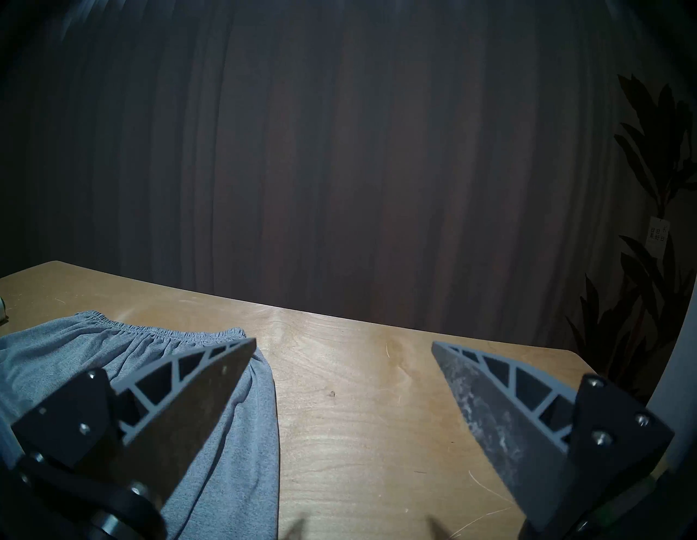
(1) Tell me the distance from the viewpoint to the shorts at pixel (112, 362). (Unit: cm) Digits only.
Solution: 25.6
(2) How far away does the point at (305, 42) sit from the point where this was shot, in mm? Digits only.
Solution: 910
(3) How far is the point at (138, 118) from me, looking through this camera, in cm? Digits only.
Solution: 103.5
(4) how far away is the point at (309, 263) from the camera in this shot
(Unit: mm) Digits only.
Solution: 1114
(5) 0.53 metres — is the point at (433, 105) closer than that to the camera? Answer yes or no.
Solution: No
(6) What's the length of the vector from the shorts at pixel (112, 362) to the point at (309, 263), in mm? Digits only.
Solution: 874
